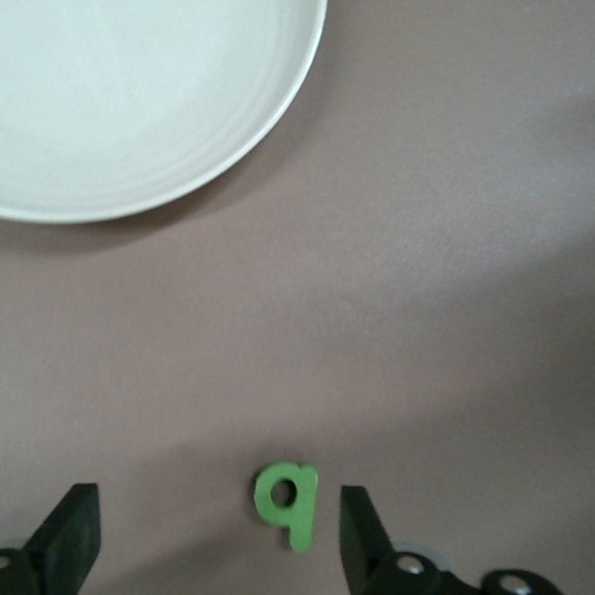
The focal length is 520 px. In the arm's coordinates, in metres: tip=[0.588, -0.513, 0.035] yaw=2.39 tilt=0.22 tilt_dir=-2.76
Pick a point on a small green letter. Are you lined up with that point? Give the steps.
Small green letter: pixel (295, 516)
Going straight down, the gripper lands at: (215, 496)
Error right in the image ≈ 0.031 m
Error up in the image ≈ -0.007 m
Image right, in the arm's axes = (cos(yaw), sin(yaw)) = (cos(2.39), sin(2.39)) = (-0.731, 0.683)
Image up, in the arm's axes = (-sin(yaw), cos(yaw)) = (-0.683, -0.731)
Move = error right × image right + error up × image up = 0.031 × (-0.731, 0.683) + (-0.007) × (-0.683, -0.731) = (-0.018, 0.026) m
Goal = tip + move = (0.588, -0.513) + (-0.018, 0.026) = (0.570, -0.487) m
Length of the move = √((-0.018)² + 0.026²) = 0.032 m
Lined up (within 0.02 m)? 0.032 ≥ 0.02, so no
